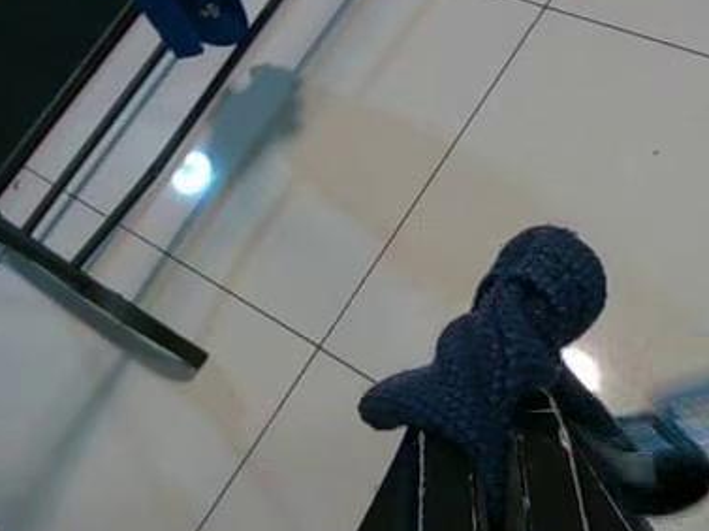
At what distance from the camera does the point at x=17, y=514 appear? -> 104.7 cm
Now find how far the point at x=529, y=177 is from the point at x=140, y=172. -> 59.9 cm
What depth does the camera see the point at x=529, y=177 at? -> 97.0 cm
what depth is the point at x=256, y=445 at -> 95.5 cm
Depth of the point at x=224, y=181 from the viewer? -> 114.1 cm
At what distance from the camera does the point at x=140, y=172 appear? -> 121.0 cm
